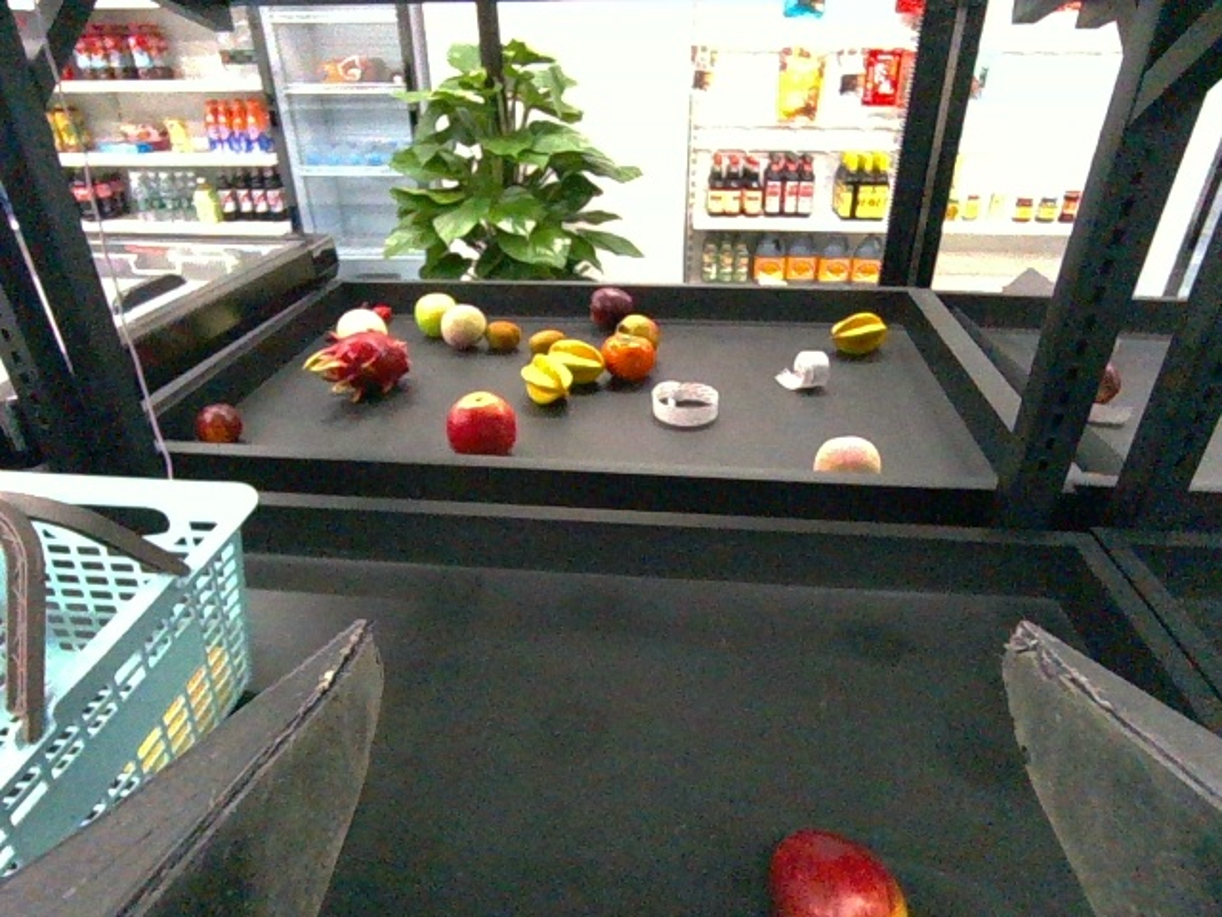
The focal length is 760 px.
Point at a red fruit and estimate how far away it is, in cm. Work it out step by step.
Pixel: (835, 881)
Edge pixels: (770, 873), (890, 873)
Size in pixels = 890 − 770 = 120 px
True size ≈ 7.5 cm
Distance from the camera = focal length × true size ÷ size in pixels = 760 × 7.5 ÷ 120 = 47.5 cm
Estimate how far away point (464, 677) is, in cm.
69.0
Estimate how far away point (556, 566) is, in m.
0.82
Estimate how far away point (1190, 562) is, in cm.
75.3
